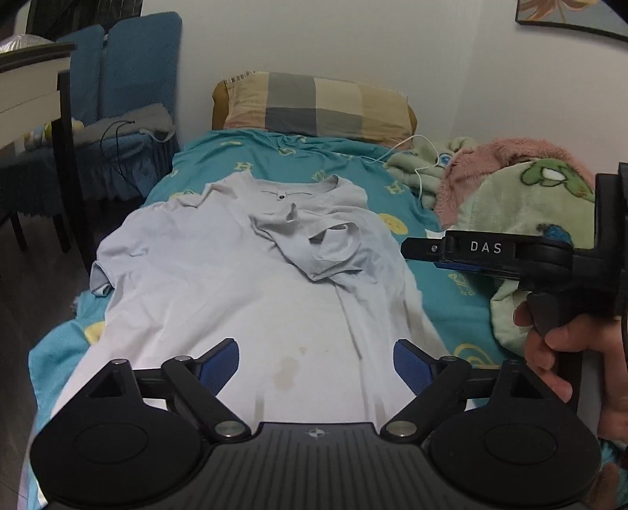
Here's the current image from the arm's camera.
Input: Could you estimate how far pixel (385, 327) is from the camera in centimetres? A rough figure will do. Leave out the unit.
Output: 31
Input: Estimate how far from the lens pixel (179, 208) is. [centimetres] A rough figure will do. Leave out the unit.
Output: 42
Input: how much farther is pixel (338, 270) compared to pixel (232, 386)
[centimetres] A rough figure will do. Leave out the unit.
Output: 13
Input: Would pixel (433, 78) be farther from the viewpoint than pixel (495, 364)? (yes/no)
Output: Yes.
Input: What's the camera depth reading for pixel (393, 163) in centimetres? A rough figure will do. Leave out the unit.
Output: 78
